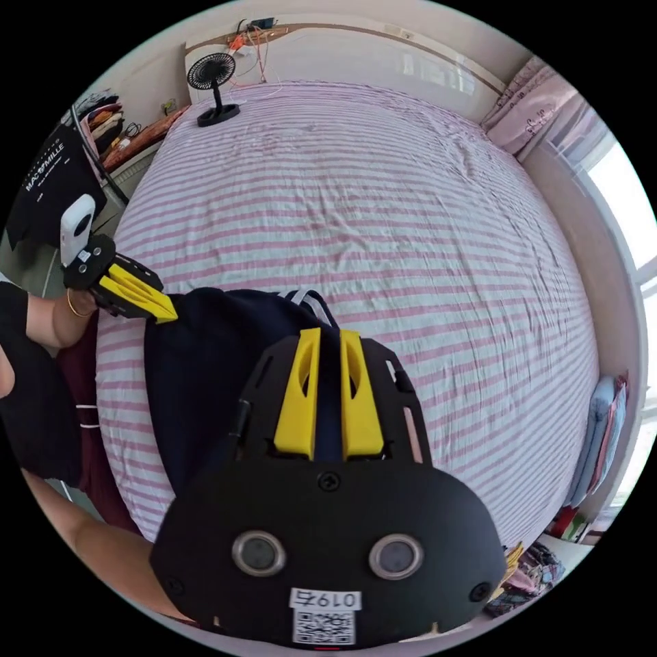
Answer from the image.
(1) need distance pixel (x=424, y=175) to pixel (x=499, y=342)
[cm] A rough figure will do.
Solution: Approximately 50 cm.
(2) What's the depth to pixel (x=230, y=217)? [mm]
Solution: The depth is 317 mm.
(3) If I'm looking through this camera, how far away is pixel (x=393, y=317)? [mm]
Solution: Roughly 310 mm.
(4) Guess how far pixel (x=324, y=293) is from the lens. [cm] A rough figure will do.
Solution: Depth: 31 cm.
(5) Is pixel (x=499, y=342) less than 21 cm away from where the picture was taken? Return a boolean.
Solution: false
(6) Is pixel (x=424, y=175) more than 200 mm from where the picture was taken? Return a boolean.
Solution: true
